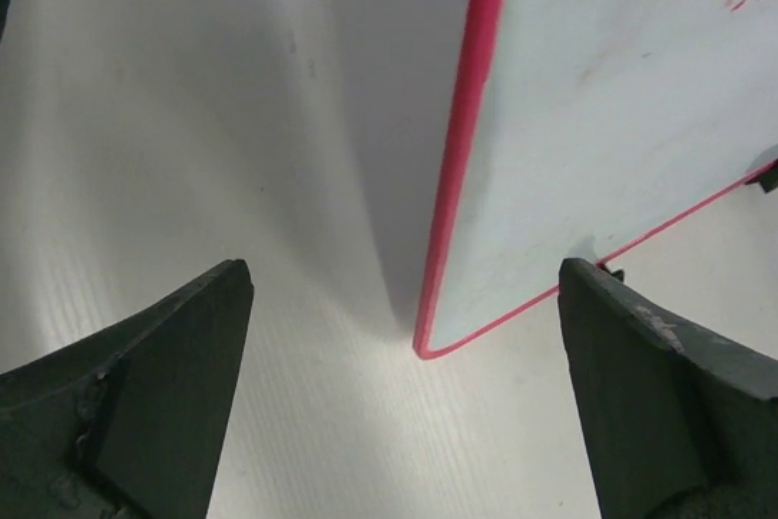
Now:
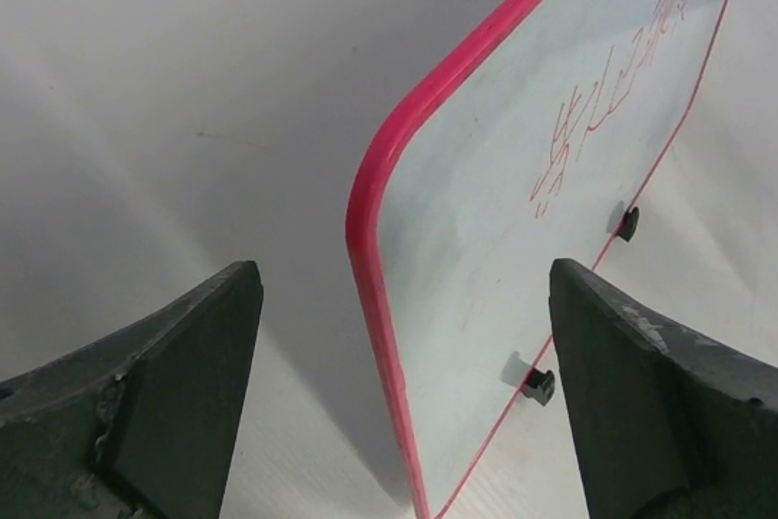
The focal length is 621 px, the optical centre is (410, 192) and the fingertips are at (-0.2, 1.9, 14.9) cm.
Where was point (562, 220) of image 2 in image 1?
[742, 58]
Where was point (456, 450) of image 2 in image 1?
[484, 299]
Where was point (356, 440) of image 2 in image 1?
[385, 245]
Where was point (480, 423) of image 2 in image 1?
[515, 292]
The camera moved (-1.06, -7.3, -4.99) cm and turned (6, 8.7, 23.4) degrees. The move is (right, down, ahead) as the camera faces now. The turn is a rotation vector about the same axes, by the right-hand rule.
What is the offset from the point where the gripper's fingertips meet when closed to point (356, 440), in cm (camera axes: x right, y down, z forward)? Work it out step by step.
In image 1: (385, 245)
Lens distortion: small
With the camera's turn undone = (385, 245) rotated by (-6, -8.7, -23.4) degrees = (328, 336)
Parallax in y = 336 - 440 = -104 px
Pixels from centre = 336 - 192 = 144 px
Depth = (focal length * move down - pixels from centre * move ahead) / parallax = (621 * (-7.3) - 144 * (-4.99)) / (-104) = (-4533.3 - (-718.56)) / (-104) = -3814.74 / (-104) = 36.7 cm
Right of the camera = (x - centre x) * depth / focal length = (356 - 410) * 36.7 / 621 = -3.2 cm
Down from the camera = (y - centre y) * depth / focal length = (440 - 192) * 36.7 / 621 = 14.7 cm
Offset = (right, down, depth) - fingertips = (-3.2, 14.7, 36.7) - (-0.2, 1.9, 14.9) = (-3.0, 12.8, 21.8) cm
Would the fingertips close on that exact spot? no
